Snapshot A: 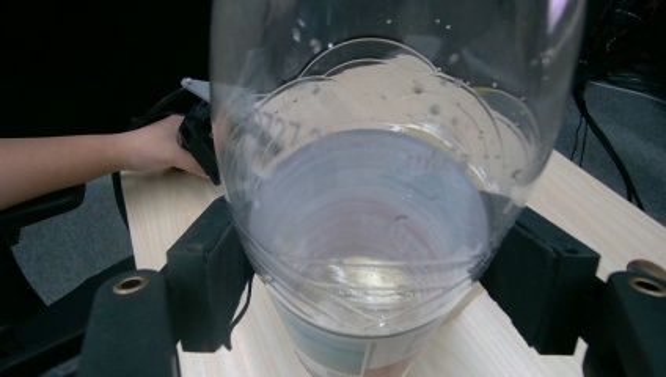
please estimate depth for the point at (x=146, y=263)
15.9 inches
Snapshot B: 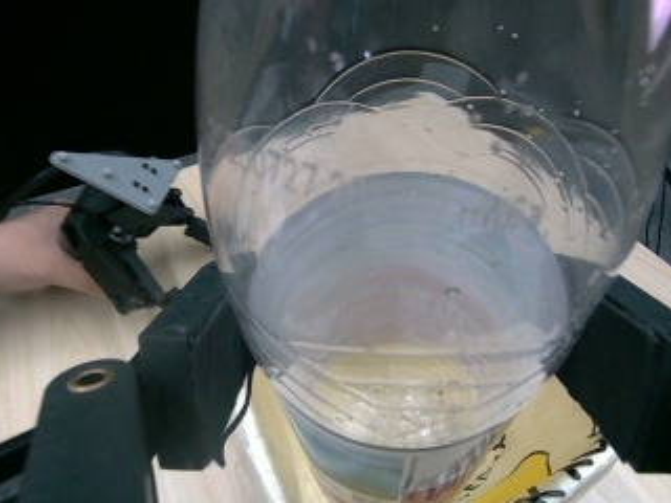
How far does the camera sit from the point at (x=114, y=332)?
16.1 inches
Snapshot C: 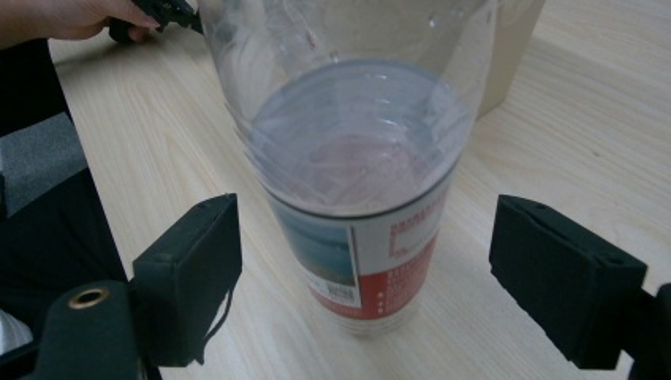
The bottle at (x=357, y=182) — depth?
3.1 inches
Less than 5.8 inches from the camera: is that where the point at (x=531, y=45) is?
no
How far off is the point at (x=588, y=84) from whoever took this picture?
10.7 inches
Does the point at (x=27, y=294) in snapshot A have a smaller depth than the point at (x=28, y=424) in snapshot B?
no
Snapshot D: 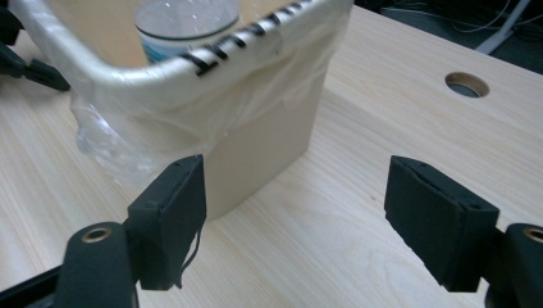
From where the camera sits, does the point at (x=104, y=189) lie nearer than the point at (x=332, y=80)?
yes
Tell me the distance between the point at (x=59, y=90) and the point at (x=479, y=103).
19.2 inches
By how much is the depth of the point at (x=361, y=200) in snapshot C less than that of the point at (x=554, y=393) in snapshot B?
6.2 inches
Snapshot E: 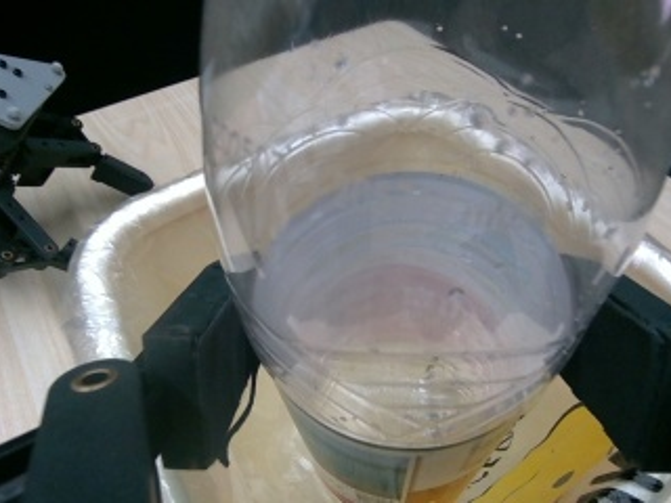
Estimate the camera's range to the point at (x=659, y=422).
2.7 inches
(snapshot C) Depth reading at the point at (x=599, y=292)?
2.5 inches
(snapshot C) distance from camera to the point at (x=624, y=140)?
9.3 inches
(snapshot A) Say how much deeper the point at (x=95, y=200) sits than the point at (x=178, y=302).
47.0 inches
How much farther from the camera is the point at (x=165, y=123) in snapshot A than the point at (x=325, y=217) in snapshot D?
8.2 inches
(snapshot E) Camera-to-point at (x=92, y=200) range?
14.9 inches
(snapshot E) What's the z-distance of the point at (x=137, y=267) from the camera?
6.2 inches
